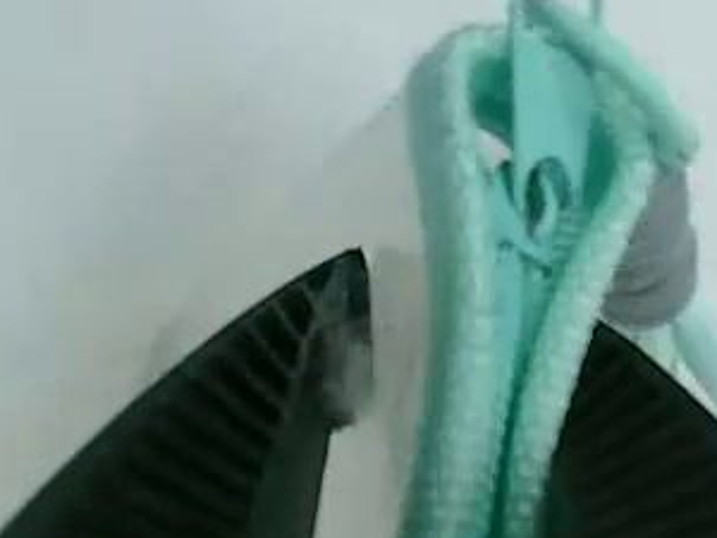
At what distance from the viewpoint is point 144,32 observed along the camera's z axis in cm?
28.6

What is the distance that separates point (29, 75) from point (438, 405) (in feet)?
0.694

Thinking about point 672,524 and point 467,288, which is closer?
point 672,524

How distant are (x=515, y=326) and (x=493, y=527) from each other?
22 mm

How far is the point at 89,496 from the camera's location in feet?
0.325

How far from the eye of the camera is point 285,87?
0.888ft

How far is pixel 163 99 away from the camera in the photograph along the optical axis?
28.0 cm

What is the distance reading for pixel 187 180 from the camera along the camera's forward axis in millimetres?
272

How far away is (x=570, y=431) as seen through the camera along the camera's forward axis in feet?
0.360

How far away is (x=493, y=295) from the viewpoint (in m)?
0.118

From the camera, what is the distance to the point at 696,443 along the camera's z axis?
0.105 m

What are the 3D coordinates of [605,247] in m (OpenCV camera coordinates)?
(0.029, -0.002, 0.125)

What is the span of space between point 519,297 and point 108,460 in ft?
0.151

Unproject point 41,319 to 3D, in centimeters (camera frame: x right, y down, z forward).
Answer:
(-7.6, 1.1, 27.1)

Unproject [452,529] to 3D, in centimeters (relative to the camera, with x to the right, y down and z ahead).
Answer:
(0.9, 2.5, 10.7)

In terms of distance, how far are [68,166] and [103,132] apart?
0.48 inches

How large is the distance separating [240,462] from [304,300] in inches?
1.28

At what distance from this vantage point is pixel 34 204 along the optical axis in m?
0.282

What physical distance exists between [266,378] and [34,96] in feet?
0.643
